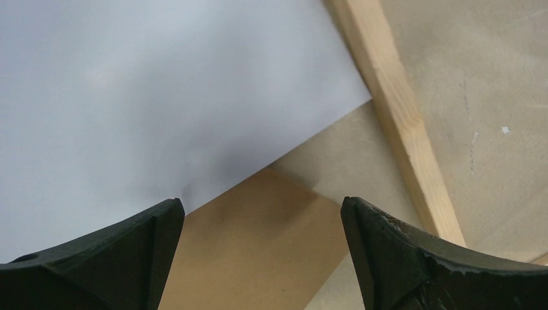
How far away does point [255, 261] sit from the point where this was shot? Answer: 18.3 cm.
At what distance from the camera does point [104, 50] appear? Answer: 13.4 cm.
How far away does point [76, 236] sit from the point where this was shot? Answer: 16.3 cm.
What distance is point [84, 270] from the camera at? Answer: 7.5 cm.
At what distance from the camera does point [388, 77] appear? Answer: 14.0 cm.
